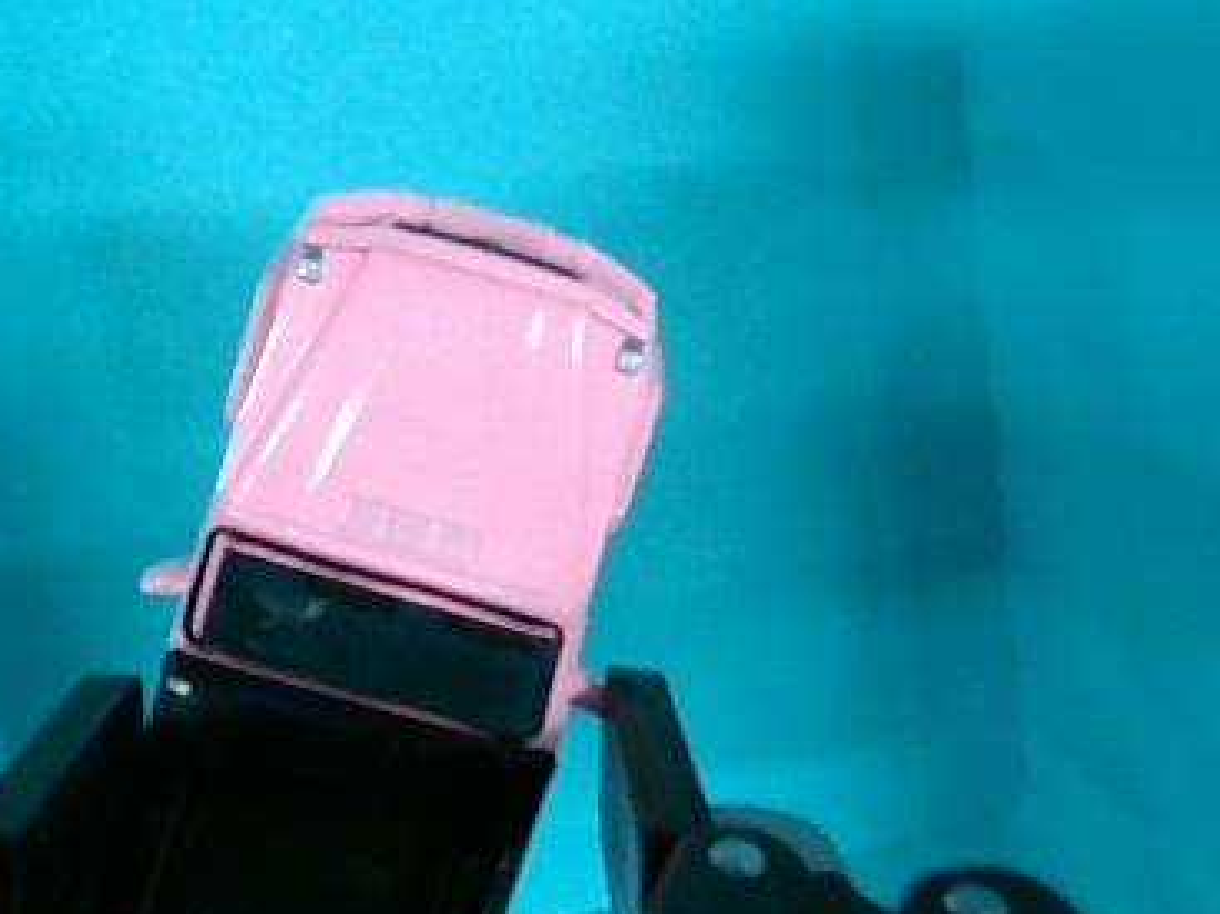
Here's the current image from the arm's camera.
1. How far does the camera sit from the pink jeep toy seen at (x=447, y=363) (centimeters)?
Somewhere near 16.4cm.
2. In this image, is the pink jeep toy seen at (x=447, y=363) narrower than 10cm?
Yep
